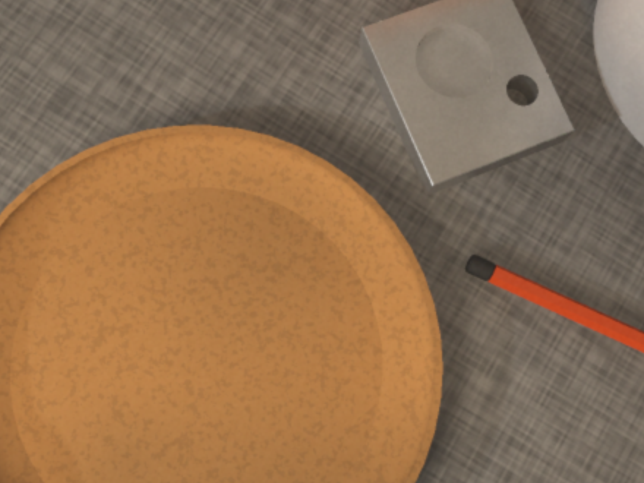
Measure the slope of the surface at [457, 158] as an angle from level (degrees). 0
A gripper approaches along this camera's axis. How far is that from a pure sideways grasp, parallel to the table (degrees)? 77
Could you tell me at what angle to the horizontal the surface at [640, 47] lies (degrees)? 83
